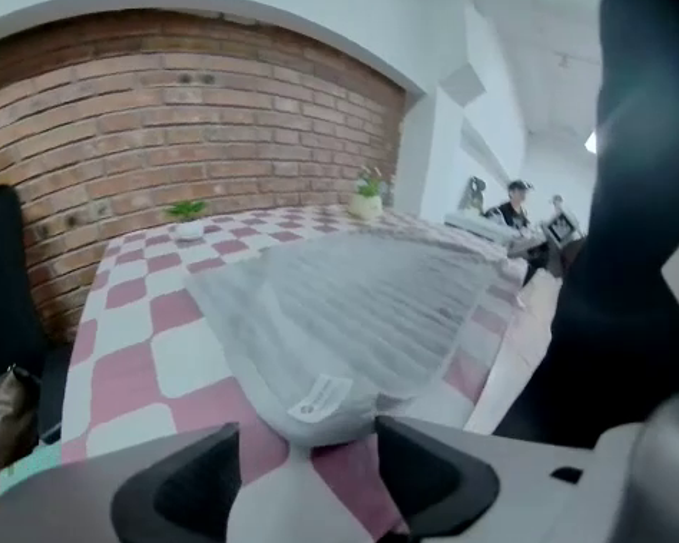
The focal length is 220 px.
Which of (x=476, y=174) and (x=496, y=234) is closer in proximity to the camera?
(x=496, y=234)

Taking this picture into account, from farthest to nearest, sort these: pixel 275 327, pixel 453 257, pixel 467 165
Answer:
pixel 467 165 > pixel 453 257 > pixel 275 327

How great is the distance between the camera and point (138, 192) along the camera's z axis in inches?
18.66

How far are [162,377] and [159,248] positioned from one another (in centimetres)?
38.0

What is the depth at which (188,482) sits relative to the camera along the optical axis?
0.042m

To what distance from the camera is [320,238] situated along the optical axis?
504mm

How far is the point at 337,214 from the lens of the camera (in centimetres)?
82.4

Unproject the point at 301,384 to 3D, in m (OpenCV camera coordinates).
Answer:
(-0.028, 0.089, 0.152)

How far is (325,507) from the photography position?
0.076m

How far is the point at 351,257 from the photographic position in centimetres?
42.0

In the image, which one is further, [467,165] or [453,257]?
[467,165]

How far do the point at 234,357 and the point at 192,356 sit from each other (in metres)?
0.040

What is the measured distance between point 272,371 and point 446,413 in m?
0.148

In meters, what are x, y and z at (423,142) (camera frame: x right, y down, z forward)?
(0.490, -0.750, 1.184)

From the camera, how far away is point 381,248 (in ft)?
1.619

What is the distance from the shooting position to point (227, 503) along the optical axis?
0.186 ft

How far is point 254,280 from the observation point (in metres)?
0.291

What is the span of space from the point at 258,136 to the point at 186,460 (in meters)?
0.881

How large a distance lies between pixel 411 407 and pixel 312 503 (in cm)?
10.3

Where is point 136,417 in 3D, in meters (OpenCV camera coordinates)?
(-0.145, 0.101, 0.092)

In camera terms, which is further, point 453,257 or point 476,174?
point 476,174

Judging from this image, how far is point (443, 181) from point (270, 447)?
5.388ft

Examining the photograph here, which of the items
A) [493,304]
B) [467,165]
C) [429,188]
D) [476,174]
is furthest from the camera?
[476,174]
